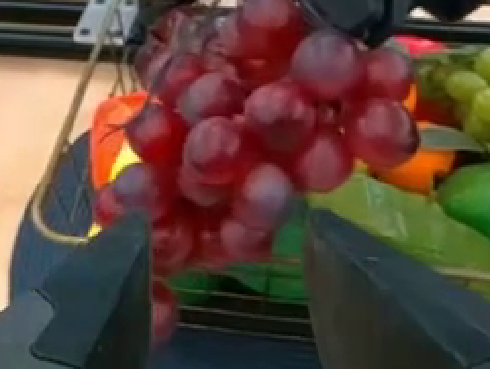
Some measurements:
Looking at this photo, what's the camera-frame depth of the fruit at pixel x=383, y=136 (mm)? About 167 mm.
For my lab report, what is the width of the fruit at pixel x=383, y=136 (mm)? About 18 mm across.
